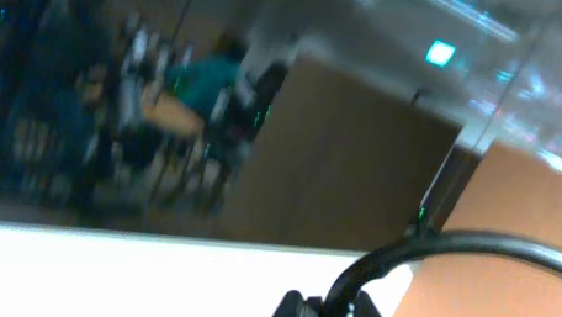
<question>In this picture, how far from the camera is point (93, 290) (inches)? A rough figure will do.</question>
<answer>21 in, roughly.</answer>
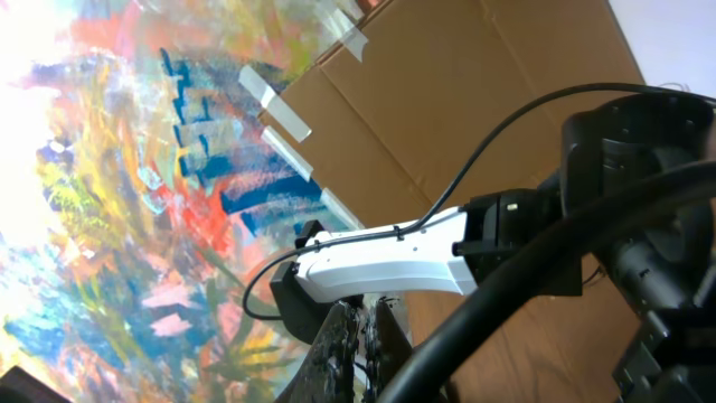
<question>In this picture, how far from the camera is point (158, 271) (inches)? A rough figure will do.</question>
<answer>47 in, roughly.</answer>
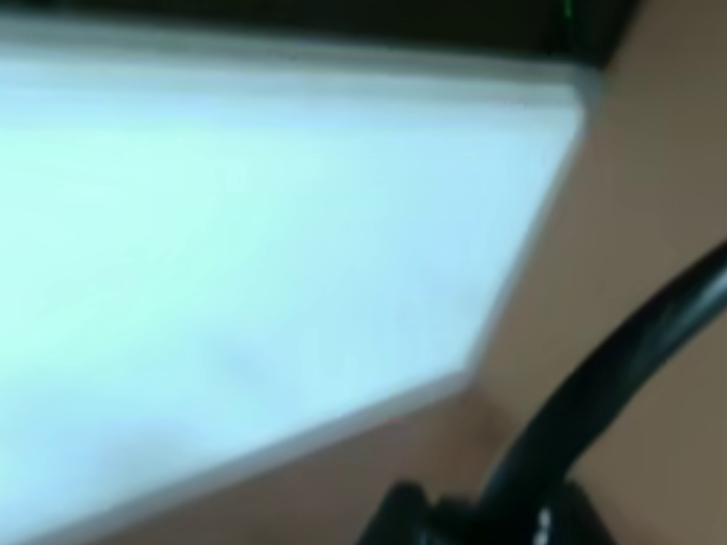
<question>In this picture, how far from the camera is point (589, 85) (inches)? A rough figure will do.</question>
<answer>38 in, roughly.</answer>
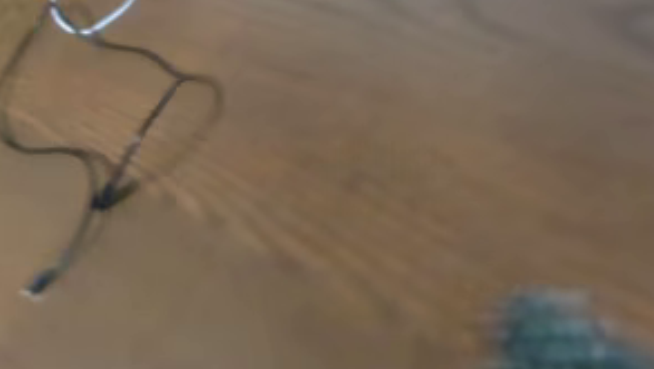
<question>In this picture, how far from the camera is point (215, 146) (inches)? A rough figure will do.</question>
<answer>24 in, roughly.</answer>
